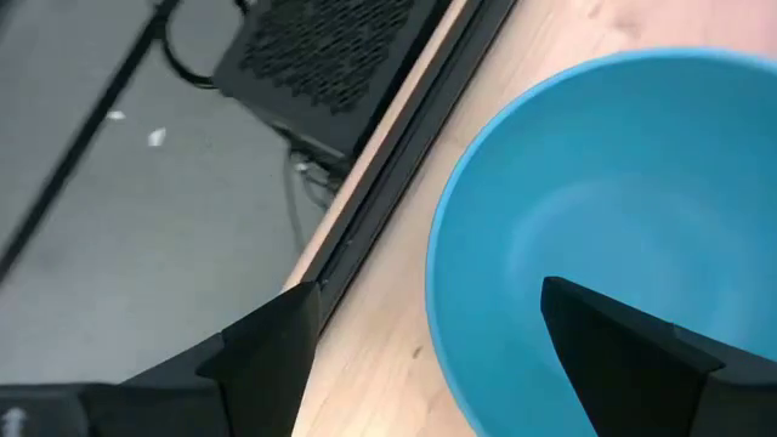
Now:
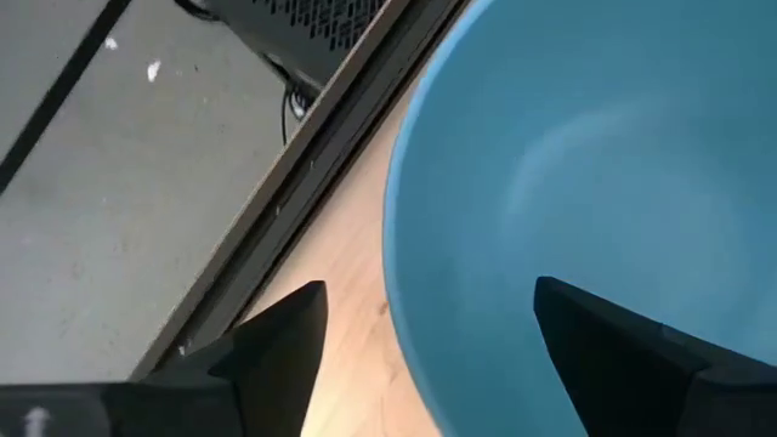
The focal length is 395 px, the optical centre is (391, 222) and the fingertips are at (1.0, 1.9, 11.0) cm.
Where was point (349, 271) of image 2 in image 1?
[385, 325]
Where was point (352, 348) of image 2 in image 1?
[395, 388]
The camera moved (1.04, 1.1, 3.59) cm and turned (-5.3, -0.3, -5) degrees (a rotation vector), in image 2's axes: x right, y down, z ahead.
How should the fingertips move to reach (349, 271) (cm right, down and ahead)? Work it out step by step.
Match in image 1: (385, 325)
Lens distortion: small
With the camera's turn undone = (385, 325) rotated by (5.3, 0.3, 5) degrees = (380, 286)
Parallax in x = 380 - 349 = 31 px
Pixels from centre = 380 - 391 = -11 px
Depth = (focal length × move right - pixels from centre × move ahead) / parallax = (395 × 1.04 - (-11) × 3.59) / 31 = (410.8 - (-39.49)) / 31 = 450.29 / 31 = 14.5 cm
Right of the camera = (x - centre x) × depth / focal length = (349 - 391) × 14.5 / 395 = -1.5 cm
Down from the camera = (y - centre y) × depth / focal length = (271 - 222) × 14.5 / 395 = 1.8 cm
Offset = (right, down, depth) - fingertips = (-1.5, 1.8, 14.5) - (1.0, 1.9, 11.0) = (-2.5, -0.1, 3.5) cm
Is that point where the fingertips would close? no
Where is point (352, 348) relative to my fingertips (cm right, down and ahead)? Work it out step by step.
Match in image 1: (395, 388)
Lens distortion: small
With the camera's turn undone = (395, 388) rotated by (5.3, 0.3, 5) degrees = (384, 346)
Parallax in x = 384 - 352 = 32 px
Pixels from centre = 384 - 391 = -7 px
Depth = (focal length × move right - pixels from centre × move ahead) / parallax = (395 × 1.04 - (-7) × 3.59) / 32 = (410.8 - (-25.13)) / 32 = 435.93 / 32 = 13.6 cm
Right of the camera = (x - centre x) × depth / focal length = (352 - 391) × 13.6 / 395 = -1.3 cm
Down from the camera = (y - centre y) × depth / focal length = (348 - 222) × 13.6 / 395 = 4.3 cm
Offset = (right, down, depth) - fingertips = (-1.3, 4.3, 13.6) - (1.0, 1.9, 11.0) = (-2.3, 2.4, 2.6) cm
Is that point where the fingertips would close? no
